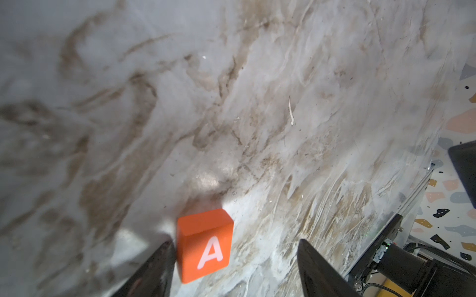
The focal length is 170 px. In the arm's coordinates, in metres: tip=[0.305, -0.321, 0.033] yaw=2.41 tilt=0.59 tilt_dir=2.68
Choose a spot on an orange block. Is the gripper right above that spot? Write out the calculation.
Orange block: at (204, 230)
Going straight down, the gripper lands at: (231, 241)
Offset right in the image: about -0.016 m
Offset up in the image: about 0.014 m
Image right, in the arm's axes = (cos(yaw), sin(yaw)) = (cos(2.41), sin(2.41)) = (-0.744, 0.668)
Image up, in the arm's axes = (-sin(yaw), cos(yaw)) = (-0.668, -0.744)
Move = offset right * image right + offset up * image up = -0.016 * (-0.744, 0.668) + 0.014 * (-0.668, -0.744) = (0.003, -0.021) m
New position = tip + move = (0.305, -0.321) + (0.003, -0.021) = (0.308, -0.342) m
Distance to move = sqrt(0.003^2 + (-0.021)^2) = 0.021 m
Lined up (within 0.02 m)? 0.021 >= 0.02, so no
